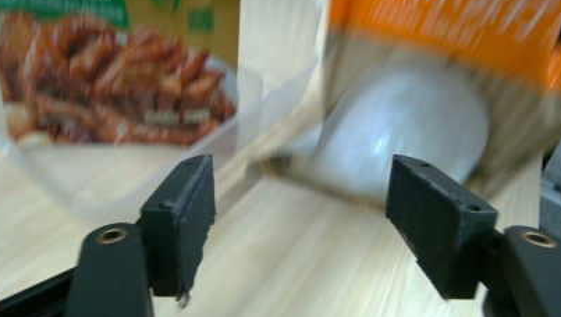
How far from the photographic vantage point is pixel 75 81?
181mm

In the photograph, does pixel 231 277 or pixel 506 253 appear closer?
pixel 506 253

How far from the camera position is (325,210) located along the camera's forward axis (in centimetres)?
22.2

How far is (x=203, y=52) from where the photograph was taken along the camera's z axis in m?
0.176

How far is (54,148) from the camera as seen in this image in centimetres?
22.2

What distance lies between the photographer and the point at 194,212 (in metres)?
0.078

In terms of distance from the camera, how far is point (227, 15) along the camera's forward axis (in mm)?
163

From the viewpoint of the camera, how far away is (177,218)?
0.067 meters

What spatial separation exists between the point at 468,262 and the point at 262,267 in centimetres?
13.6

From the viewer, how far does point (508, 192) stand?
263mm

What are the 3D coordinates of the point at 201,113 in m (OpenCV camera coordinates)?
(-0.055, -0.031, 0.208)

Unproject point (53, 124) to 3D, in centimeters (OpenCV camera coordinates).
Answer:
(-15.7, -2.4, 20.5)

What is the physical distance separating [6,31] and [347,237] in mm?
235

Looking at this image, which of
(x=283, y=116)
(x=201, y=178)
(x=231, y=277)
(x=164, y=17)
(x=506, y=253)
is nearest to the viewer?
(x=506, y=253)

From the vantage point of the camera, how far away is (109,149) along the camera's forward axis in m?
0.229

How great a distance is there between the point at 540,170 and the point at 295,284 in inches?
10.50

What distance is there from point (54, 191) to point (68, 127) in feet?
0.148

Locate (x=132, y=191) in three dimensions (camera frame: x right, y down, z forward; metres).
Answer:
(-0.076, 0.017, 0.154)

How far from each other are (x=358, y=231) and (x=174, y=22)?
0.177m

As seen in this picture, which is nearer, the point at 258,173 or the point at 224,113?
the point at 224,113

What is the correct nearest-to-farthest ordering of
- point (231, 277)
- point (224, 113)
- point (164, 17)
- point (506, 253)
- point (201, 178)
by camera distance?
point (506, 253)
point (201, 178)
point (164, 17)
point (231, 277)
point (224, 113)

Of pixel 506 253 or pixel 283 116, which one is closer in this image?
pixel 506 253

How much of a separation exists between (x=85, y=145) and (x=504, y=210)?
0.338 meters
